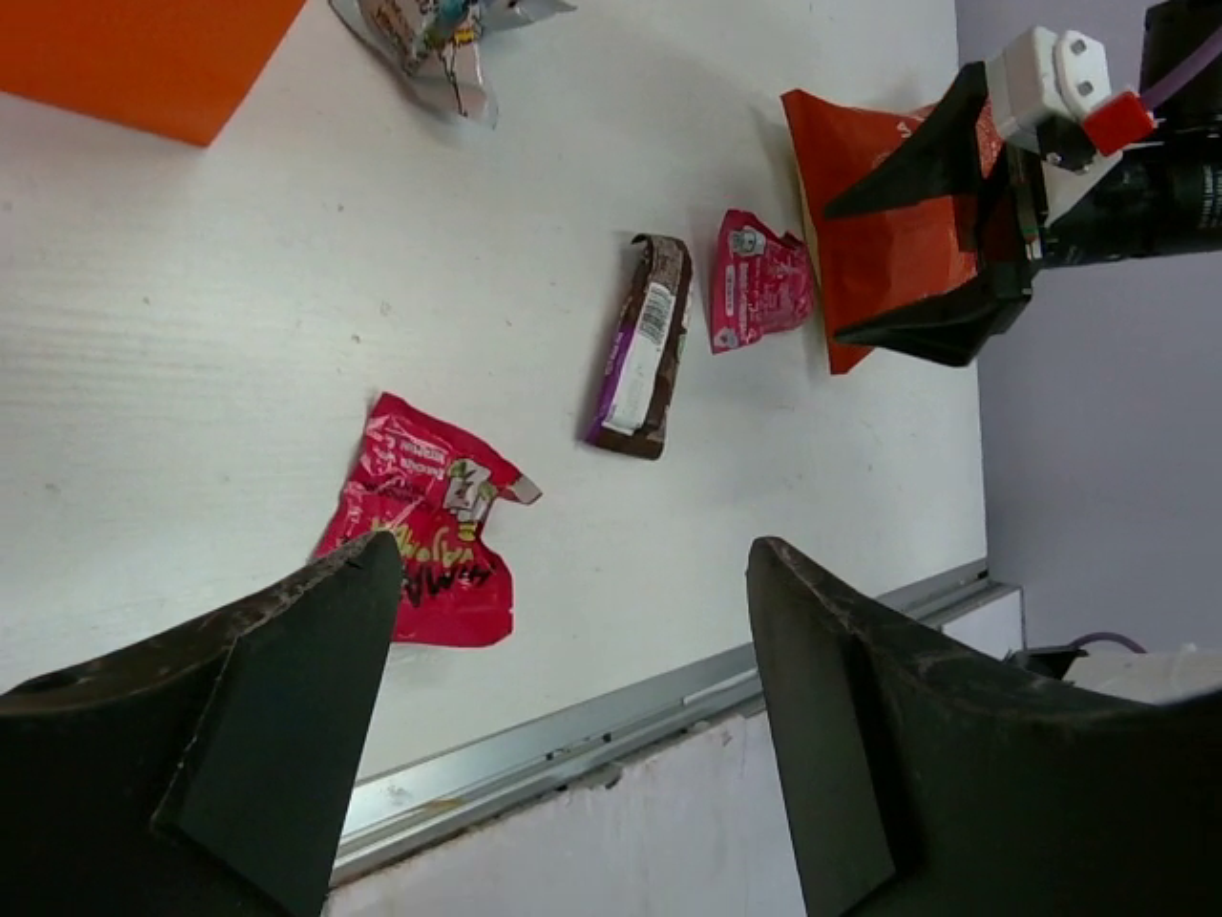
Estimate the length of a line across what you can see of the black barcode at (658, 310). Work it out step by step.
Physical span ≈ 3.0 cm
Edges: (649, 339), (665, 288)
Apparent span = √((665 - 649)² + (339 - 288)²) = 53 px
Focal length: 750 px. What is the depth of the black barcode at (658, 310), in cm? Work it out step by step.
Distance = focal length × physical span / apparent span = 750 × 3.0 / 53 = 42.5 cm
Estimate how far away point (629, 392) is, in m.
0.404
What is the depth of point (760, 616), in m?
0.137
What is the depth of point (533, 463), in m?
0.384
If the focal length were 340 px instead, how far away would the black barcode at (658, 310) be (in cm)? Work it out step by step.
Distance = focal length × physical span / apparent span = 340 × 3.0 / 53 = 19.2 cm
